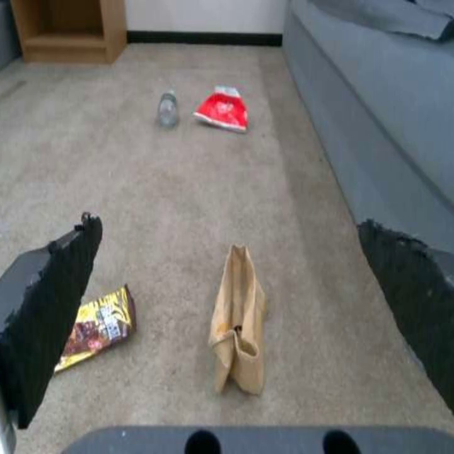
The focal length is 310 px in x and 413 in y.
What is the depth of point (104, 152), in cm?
85.1
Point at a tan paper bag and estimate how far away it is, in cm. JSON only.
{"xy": [247, 330], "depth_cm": 42.3}
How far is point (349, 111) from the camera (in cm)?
67.8
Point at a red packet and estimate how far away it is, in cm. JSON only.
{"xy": [224, 111], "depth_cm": 94.5}
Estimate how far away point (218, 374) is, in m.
0.397
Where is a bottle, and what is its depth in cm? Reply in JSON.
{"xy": [167, 109], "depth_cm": 92.5}
